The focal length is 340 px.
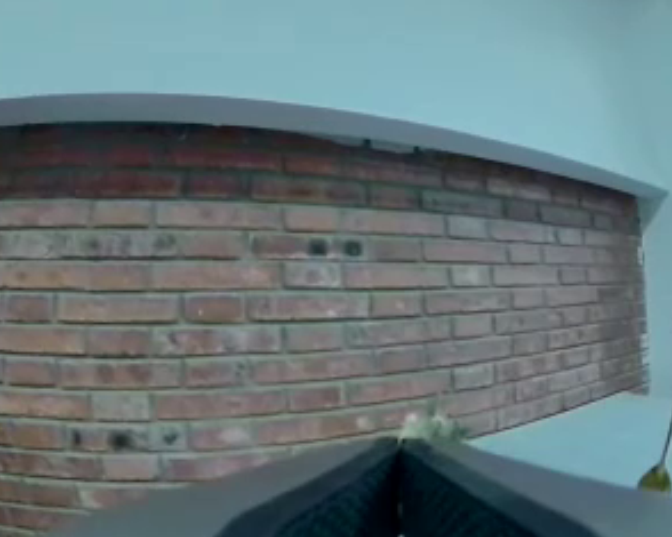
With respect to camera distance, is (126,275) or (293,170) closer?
(126,275)

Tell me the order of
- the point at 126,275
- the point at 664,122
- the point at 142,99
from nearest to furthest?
the point at 142,99 → the point at 126,275 → the point at 664,122

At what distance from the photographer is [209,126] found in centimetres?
66.2

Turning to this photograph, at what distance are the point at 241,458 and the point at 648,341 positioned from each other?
128.7 centimetres

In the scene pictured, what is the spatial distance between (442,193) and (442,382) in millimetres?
434

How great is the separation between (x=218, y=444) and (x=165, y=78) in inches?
25.25

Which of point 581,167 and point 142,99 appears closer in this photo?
point 142,99

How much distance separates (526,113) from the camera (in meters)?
0.676

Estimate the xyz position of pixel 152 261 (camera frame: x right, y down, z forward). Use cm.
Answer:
(-33.9, -1.3, 61.8)

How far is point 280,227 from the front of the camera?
0.674 metres

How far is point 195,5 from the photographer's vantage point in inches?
21.29

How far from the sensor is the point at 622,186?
32.32 inches

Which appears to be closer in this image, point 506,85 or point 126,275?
point 126,275

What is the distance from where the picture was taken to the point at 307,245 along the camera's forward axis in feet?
2.236

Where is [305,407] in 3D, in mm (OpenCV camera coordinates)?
(-64, 267, 643)

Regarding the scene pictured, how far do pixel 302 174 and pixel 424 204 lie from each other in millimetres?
273

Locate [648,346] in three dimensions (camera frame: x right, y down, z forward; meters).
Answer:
(1.069, 0.278, 0.883)

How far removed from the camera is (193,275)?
63.1 centimetres

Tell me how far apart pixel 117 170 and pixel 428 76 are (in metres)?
0.633

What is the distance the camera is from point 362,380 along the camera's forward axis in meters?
0.672

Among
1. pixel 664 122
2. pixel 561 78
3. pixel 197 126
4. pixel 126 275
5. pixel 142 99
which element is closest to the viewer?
pixel 142 99

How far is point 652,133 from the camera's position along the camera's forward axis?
2.672ft

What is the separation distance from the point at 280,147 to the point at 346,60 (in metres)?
0.215
